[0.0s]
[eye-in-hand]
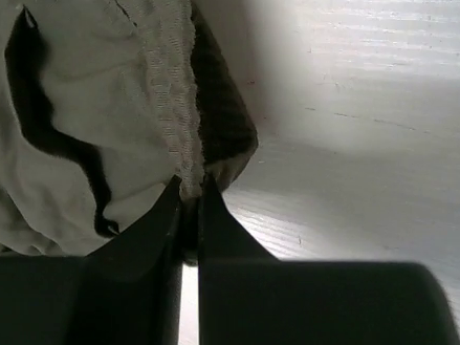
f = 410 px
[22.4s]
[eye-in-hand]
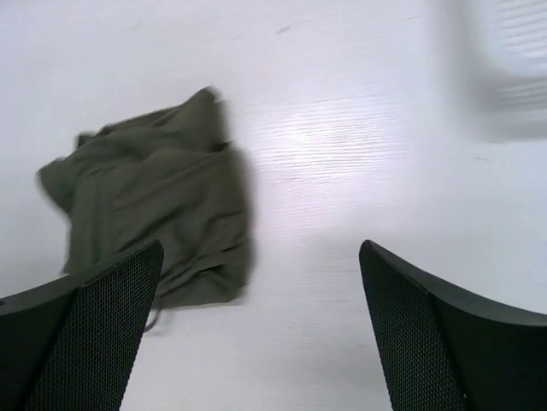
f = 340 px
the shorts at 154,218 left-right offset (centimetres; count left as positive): 12.8
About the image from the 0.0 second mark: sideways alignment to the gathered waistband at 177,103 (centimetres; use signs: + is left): 0.6
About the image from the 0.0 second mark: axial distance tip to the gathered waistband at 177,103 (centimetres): 1.5
